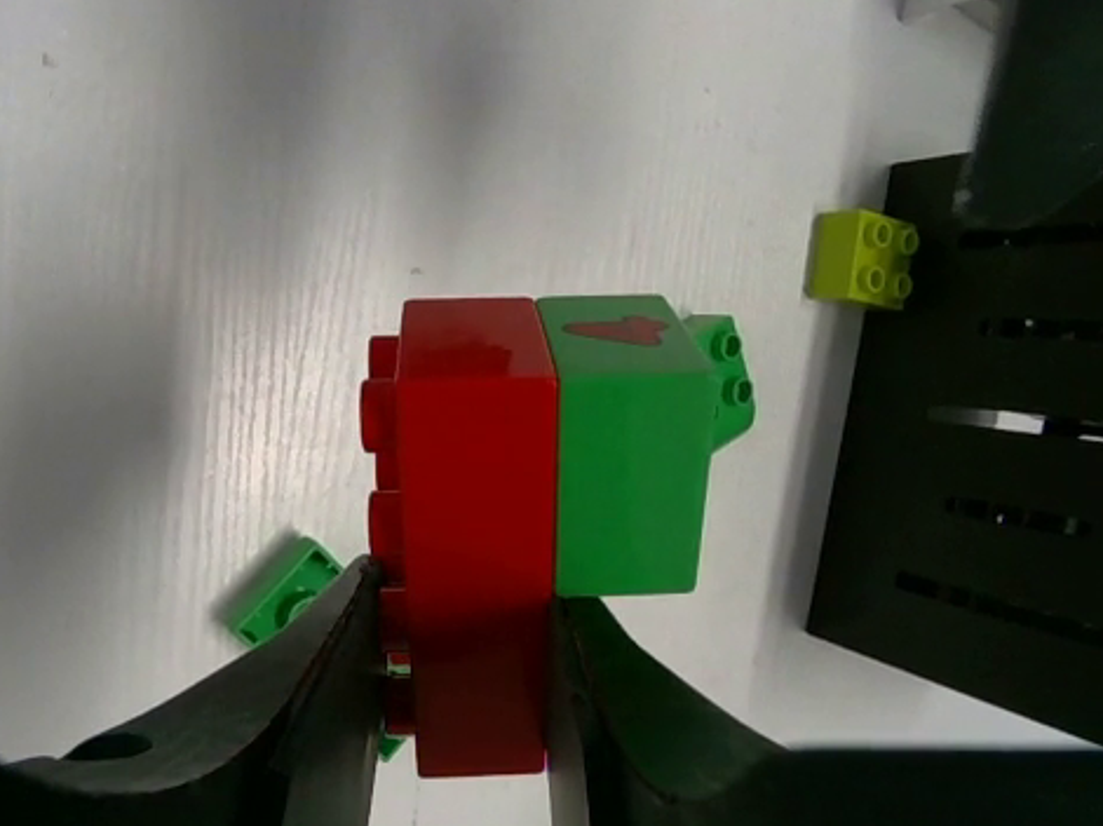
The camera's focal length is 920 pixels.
Q1. How much distance separates the camera from the green lego at <637, 386>? No need to be exact.
A1. 11 centimeters

Q2. The green lego at <637, 386> — how wide is it in reality? No need to be exact.
A2. 2 centimeters

Q3. What is the depth value of the yellow-green lego at <862, 256>? No need to be exact.
A3. 33 centimeters

Q4. Could you tell me how far apart the green lego at <637, 386> and the yellow-green lego at <862, 256> really are? No need to be exact.
A4. 26 centimeters

Q5. Looking at the picture, what's the actual width of the yellow-green lego at <862, 256>? No need to be exact.
A5. 4 centimeters

Q6. What is the length of the red lego at <461, 393> at its widest or tallest, whichever is longer? No need to be exact.
A6. 7 centimeters

Q7. Actual length of the green lego at <637, 386>, please. No need to be exact.
A7. 4 centimeters

Q8. What's the camera's distance to the red lego at <461, 393>? No need to be exact.
A8. 11 centimeters

